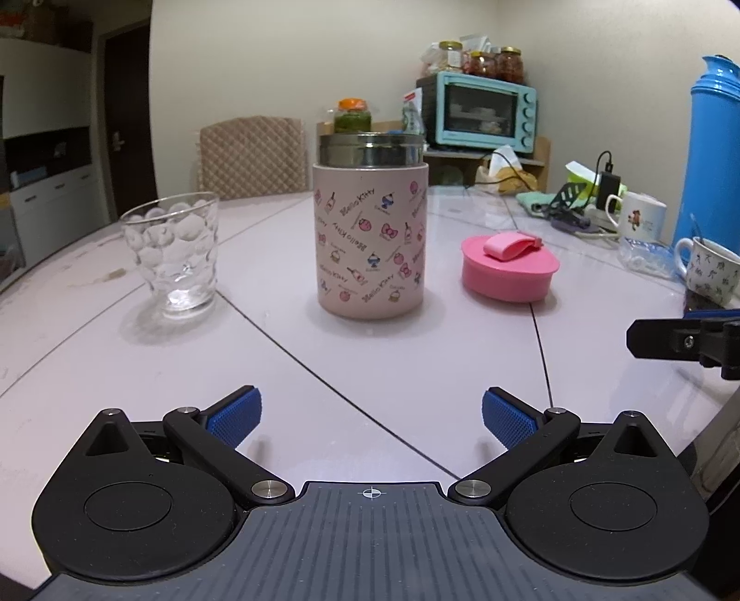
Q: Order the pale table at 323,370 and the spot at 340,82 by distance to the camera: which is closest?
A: the pale table at 323,370
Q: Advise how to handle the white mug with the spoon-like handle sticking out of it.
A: Keep it upright and lift it gently so that nothing inside spills or falls out.
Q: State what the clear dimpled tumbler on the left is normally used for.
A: It is normally used for drinking water or other beverages.
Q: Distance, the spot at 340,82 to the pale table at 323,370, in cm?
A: 138.8 cm
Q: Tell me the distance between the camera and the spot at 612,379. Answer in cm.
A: 18.7 cm
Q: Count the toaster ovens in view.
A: One toaster oven
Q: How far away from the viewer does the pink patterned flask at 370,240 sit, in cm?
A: 22.3 cm
